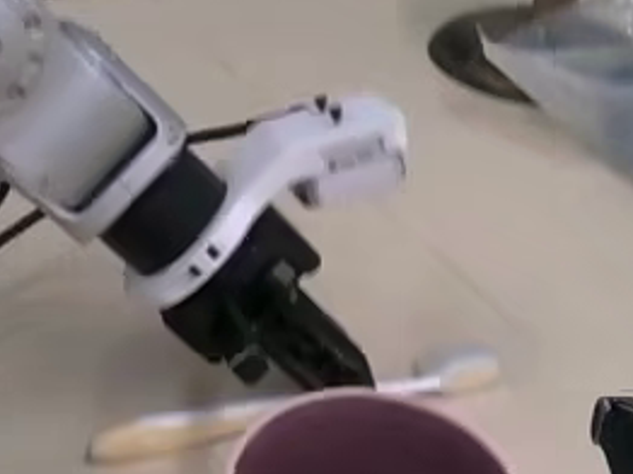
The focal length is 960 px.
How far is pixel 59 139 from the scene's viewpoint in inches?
12.43

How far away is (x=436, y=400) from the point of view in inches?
16.62

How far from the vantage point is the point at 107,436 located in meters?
0.376

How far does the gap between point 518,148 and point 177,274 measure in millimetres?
343

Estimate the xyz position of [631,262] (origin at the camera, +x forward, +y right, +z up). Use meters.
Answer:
(0.528, 0.168, -0.015)

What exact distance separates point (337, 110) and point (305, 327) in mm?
82

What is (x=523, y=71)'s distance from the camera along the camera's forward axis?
2.035ft

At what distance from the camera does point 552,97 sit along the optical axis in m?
0.616

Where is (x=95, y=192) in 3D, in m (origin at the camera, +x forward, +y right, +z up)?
(0.328, -0.076, 0.015)

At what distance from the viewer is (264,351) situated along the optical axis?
1.214ft

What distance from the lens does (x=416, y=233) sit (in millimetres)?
537

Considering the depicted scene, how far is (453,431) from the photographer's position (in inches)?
10.71

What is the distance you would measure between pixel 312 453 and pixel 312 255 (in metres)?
0.107

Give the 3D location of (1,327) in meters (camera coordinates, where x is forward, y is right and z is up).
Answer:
(0.440, -0.150, -0.042)

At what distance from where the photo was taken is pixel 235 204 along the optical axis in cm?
34.4
